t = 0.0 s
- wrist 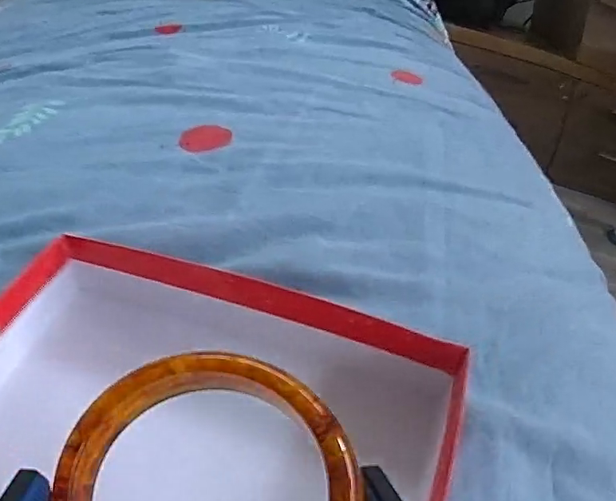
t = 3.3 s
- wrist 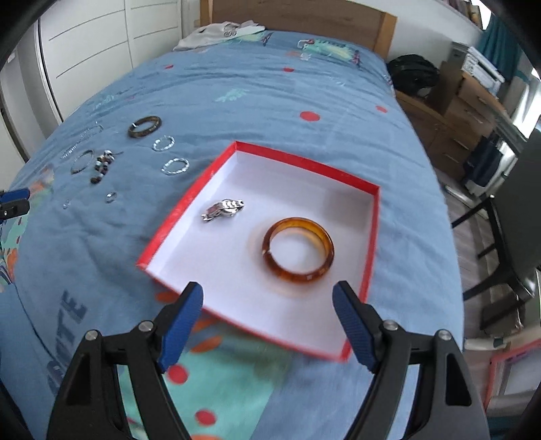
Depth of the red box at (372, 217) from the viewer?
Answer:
21.8 centimetres
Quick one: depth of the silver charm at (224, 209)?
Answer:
23.7 centimetres
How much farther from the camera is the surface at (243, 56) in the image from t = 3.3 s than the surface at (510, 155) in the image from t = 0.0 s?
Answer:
22.0 centimetres
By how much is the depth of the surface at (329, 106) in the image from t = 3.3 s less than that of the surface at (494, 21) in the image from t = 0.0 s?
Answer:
86.9 centimetres
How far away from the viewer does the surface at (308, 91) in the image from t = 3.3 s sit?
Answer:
47.4 centimetres
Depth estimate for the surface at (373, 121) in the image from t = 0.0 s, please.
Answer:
45.8 centimetres
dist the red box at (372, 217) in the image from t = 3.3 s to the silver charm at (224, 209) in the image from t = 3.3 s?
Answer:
17.3 centimetres
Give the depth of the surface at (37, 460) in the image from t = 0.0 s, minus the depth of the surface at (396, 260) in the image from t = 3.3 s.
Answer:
-4.2 centimetres
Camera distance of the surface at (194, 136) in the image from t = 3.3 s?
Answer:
32.3 centimetres
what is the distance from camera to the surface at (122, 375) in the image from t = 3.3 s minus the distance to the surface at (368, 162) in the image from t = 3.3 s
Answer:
-17.6 centimetres
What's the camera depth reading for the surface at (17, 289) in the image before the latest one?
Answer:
22.3 centimetres
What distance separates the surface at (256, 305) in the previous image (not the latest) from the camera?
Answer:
22.9 centimetres
